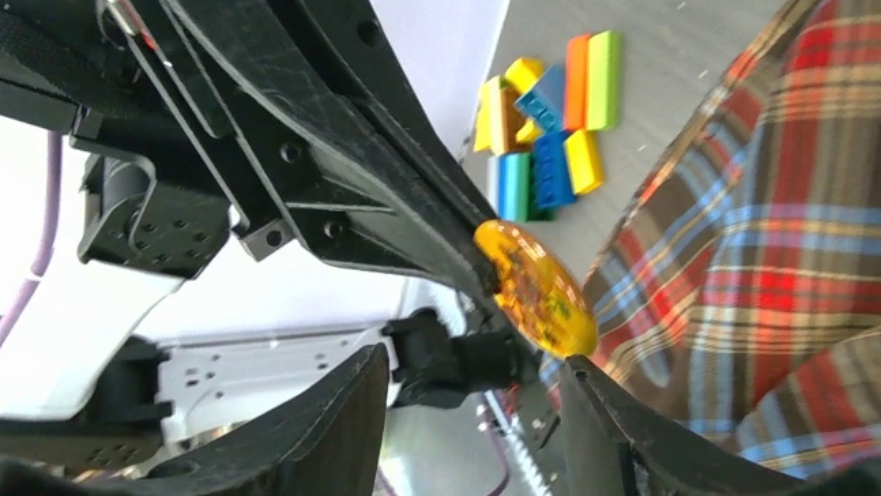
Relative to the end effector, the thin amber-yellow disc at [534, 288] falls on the right.
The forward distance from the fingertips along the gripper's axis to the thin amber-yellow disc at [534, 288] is 8 mm.
